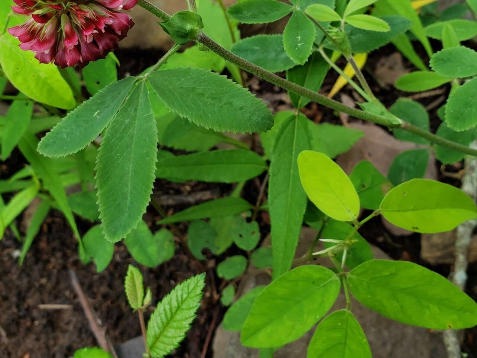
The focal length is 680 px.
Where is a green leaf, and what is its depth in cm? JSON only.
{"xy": [286, 191], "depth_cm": 23.4}
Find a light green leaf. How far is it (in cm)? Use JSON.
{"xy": [126, 165], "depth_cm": 19.4}
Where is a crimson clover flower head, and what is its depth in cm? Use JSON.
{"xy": [70, 5], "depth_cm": 19.7}
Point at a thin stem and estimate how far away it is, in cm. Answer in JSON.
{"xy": [333, 103], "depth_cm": 23.4}
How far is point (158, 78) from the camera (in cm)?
20.4
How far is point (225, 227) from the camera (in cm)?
32.0
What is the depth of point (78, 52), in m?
0.197
